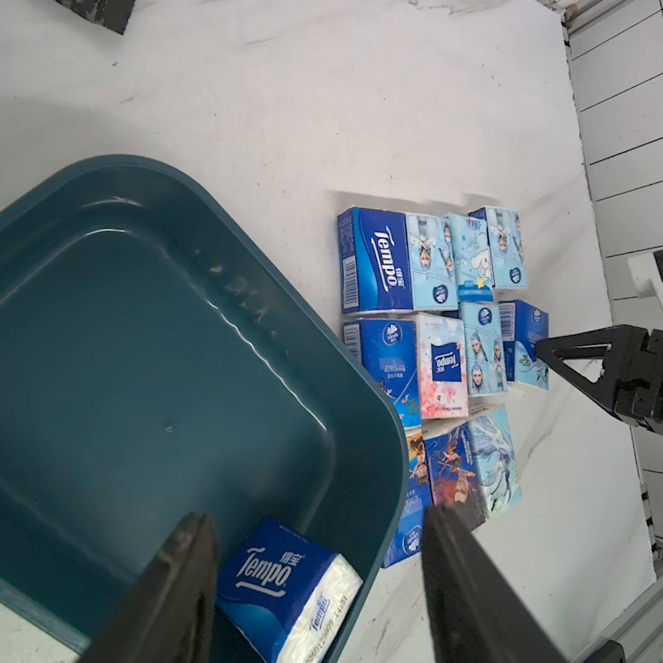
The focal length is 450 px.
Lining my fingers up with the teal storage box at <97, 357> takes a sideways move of 11.2 cm to the left.
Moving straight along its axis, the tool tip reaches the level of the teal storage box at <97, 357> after 13.2 cm.
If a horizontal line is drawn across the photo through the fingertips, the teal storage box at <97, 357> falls above it.
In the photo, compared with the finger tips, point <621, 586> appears lower.
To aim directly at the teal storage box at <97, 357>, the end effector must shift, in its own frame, down.
